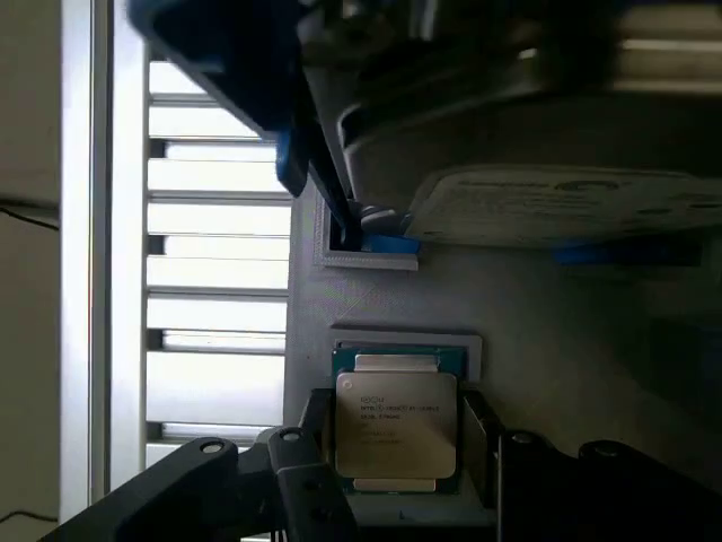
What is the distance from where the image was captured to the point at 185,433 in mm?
189

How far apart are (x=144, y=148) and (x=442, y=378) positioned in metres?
0.15

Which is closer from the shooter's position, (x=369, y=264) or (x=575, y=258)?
(x=369, y=264)

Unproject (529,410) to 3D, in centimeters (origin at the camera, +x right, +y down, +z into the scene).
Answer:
(6.7, 5.3, 17.5)

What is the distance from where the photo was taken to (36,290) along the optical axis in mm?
357

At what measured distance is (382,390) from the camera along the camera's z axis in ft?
0.49

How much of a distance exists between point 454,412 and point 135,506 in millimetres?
101

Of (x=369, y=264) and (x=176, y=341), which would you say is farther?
(x=176, y=341)

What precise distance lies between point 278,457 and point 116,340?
12.5 cm

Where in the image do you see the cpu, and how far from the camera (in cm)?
(396,425), 14.8 cm

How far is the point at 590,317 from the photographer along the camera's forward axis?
17.3 cm

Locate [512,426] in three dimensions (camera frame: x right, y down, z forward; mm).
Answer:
(61, 60, 176)

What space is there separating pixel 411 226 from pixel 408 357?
5.8cm

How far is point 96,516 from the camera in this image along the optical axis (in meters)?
0.07

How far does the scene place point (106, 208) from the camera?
18.6 cm

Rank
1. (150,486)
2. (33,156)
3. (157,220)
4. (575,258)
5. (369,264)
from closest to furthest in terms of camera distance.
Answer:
1. (150,486)
2. (369,264)
3. (575,258)
4. (157,220)
5. (33,156)

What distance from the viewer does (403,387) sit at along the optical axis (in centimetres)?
15.0

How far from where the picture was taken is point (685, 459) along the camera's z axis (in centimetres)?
17.4
